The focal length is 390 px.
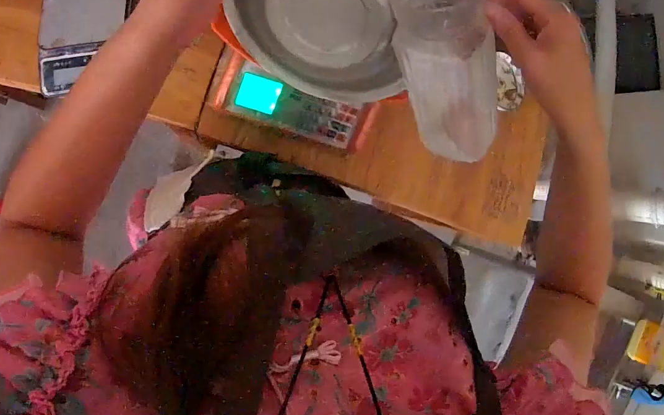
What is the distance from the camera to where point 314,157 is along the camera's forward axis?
60.7cm

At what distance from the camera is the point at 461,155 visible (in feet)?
1.31

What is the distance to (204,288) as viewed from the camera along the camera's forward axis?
185mm

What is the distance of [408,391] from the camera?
211 millimetres

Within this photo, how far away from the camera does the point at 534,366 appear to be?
221mm

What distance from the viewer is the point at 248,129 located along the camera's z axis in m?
0.57

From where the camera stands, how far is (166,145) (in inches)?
49.60

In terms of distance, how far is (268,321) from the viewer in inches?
7.81

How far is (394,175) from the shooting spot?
2.188 ft
